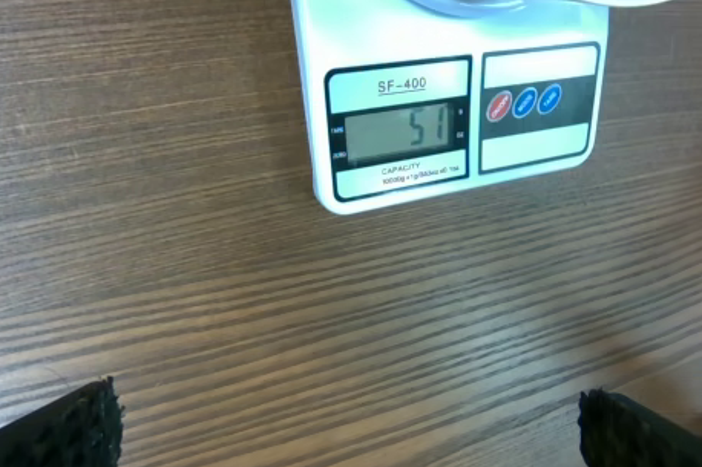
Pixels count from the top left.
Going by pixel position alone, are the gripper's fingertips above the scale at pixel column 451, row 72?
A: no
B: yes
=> A: no
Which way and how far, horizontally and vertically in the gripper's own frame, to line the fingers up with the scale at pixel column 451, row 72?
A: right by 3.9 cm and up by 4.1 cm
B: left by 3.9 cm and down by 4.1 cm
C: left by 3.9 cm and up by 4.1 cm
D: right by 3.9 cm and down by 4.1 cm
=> A: right by 3.9 cm and up by 4.1 cm
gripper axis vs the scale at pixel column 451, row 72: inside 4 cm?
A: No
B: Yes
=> A: No
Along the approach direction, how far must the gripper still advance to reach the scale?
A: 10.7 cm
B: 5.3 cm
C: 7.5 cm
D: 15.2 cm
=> D: 15.2 cm
